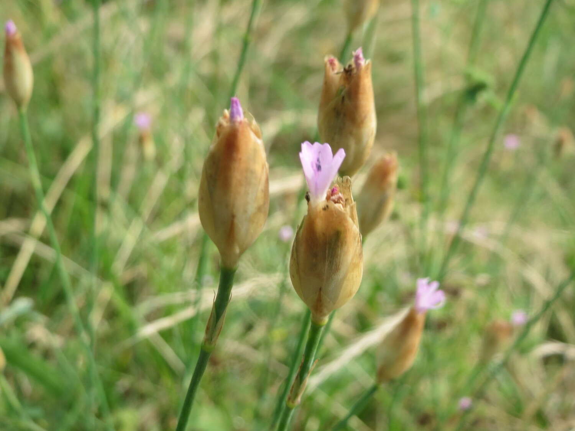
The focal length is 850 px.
Calculate the distance from the open pink flower at pixel (x=319, y=167) to the tan flower bud at pixel (x=234, y=186).
=> 0.3 inches
the depth at pixel (x=214, y=184)?
=> 2.9 inches
Given 2 inches, is the tan flower bud at pixel (x=234, y=186) nearer the camera than that?
=> No
Range to the open pink flower at pixel (x=319, y=167)?
=> 3.0 inches
